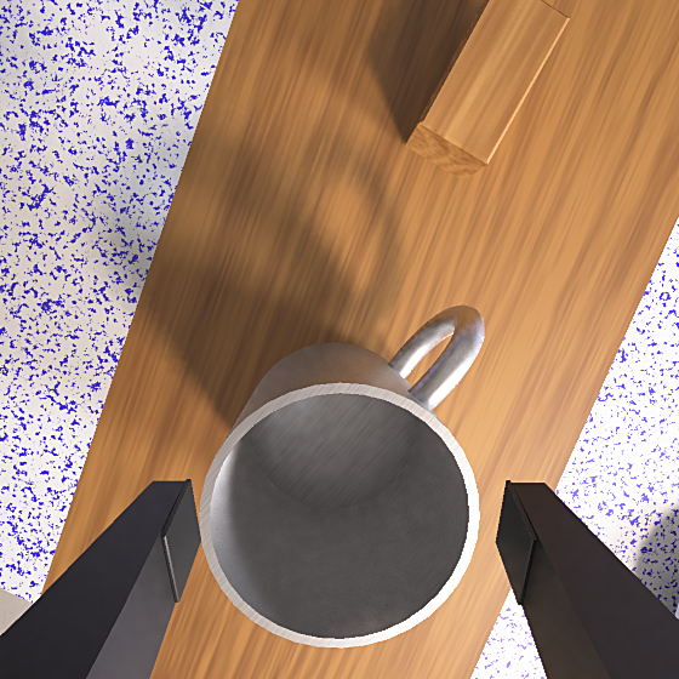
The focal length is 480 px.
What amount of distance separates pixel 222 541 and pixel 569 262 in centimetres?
18.9

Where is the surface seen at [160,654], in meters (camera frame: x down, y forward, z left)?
(0.158, 0.240, 0.090)

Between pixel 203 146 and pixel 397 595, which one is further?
pixel 203 146

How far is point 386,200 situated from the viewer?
8.51 inches

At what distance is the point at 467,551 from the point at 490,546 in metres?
0.109

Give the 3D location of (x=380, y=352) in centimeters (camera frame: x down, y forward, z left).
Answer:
(0.6, 22.5, -1.9)

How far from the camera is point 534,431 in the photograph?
232mm

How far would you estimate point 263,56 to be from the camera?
20.6 centimetres

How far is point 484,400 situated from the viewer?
230 millimetres

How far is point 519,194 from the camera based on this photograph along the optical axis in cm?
21.8

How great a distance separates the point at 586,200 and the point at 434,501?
5.98 inches

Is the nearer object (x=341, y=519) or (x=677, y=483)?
(x=341, y=519)

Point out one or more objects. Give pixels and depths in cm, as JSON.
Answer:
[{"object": "mug", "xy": [346, 491], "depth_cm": 22.9}, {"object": "block", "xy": [486, 84], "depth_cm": 17.9}]

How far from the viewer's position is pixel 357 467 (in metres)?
0.227

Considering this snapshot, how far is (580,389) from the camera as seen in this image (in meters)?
0.231

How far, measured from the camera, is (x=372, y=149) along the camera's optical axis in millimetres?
213

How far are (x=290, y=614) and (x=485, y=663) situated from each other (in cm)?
15.5

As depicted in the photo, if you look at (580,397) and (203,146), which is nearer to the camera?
(203,146)
